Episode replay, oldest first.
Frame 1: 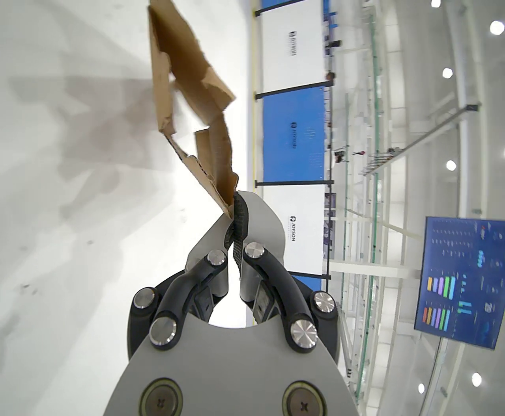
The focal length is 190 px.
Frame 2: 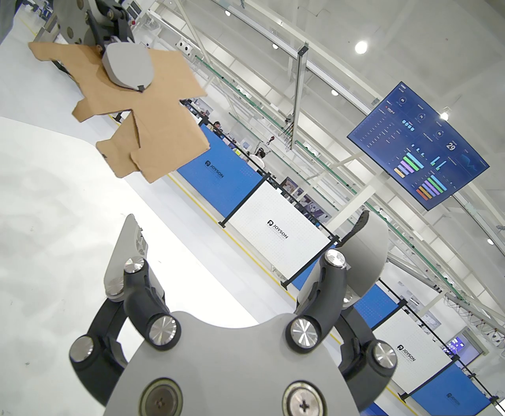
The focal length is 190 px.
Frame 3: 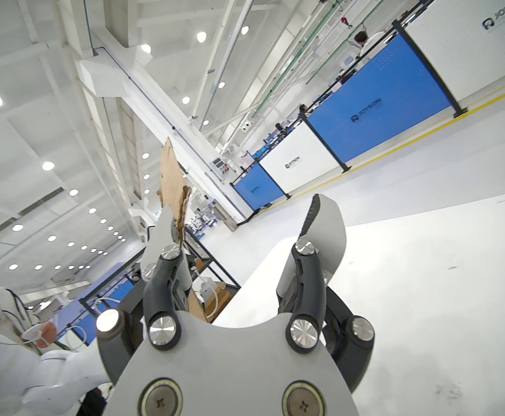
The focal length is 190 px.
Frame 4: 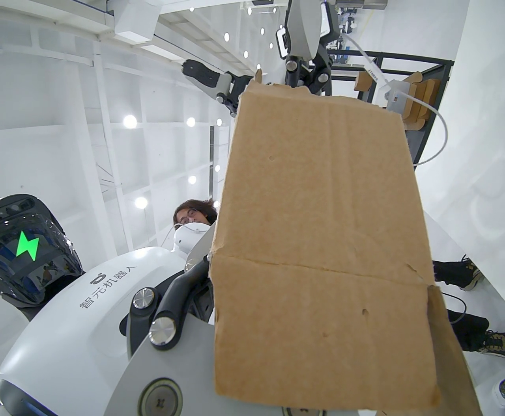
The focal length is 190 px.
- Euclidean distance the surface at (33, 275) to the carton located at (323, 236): 0.47 m.
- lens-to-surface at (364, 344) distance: 0.05 m.
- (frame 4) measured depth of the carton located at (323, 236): 0.06 m.
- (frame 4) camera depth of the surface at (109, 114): 2.41 m.
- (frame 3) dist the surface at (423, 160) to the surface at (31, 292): 8.06 m.
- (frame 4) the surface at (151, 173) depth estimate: 3.13 m.
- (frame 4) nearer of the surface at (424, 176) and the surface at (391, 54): The surface at (424, 176).
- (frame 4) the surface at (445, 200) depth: 0.32 m.
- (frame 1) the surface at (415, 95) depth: 3.68 m.
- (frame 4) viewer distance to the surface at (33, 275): 0.31 m.
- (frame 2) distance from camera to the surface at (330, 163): 4.73 m.
